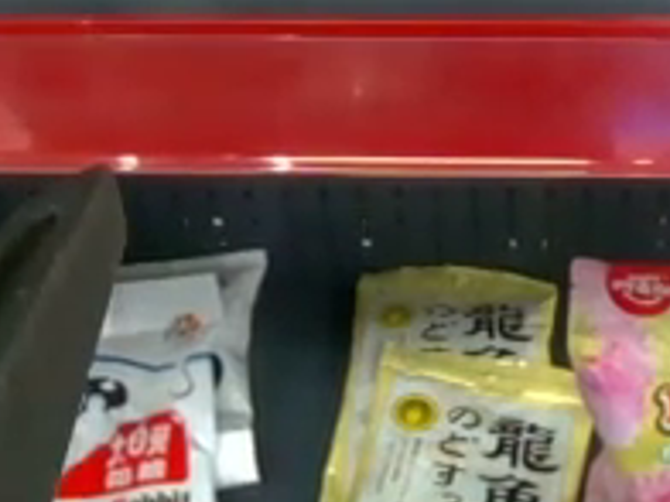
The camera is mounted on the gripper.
The camera is separated from the spot at 83,35 by 11 inches.
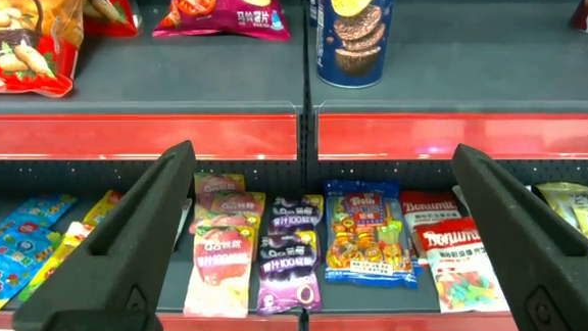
The camera is separated from the spot at 96,22 by 17 inches.
